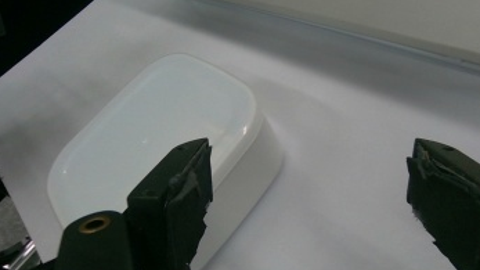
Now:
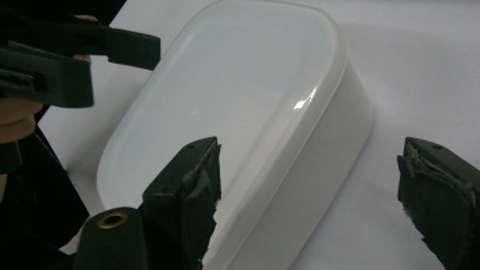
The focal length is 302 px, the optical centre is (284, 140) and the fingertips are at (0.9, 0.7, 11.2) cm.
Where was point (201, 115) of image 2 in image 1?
[150, 144]
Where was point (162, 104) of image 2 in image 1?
[116, 132]
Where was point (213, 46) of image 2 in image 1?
[165, 92]
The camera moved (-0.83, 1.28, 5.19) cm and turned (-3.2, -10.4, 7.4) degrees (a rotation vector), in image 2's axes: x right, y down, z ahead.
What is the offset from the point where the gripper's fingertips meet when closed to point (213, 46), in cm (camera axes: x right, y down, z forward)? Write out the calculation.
Same point in image 1: (165, 92)
Lens distortion: small
With the camera's turn undone = (165, 92) rotated by (3.2, 10.4, -7.4) degrees = (218, 89)
Disparity in y = 89 - 46 = 43 px
Pixels from centre = 89 - 140 = -51 px
Depth = (focal length × move down - pixels from centre × move ahead) / disparity = (302 × 1.28 - (-51) × 5.19) / 43 = (386.56 - (-264.69)) / 43 = 651.25 / 43 = 15.1 cm
Right of the camera = (x - centre x) × depth / focal length = (213 - 284) × 15.1 / 302 = -3.5 cm
Down from the camera = (y - centre y) × depth / focal length = (46 - 140) × 15.1 / 302 = -4.7 cm
Offset = (right, down, depth) - fingertips = (-3.5, -4.7, 15.1) - (0.9, 0.7, 11.2) = (-4.4, -5.4, 3.9) cm
Would the fingertips close on that exact spot? no
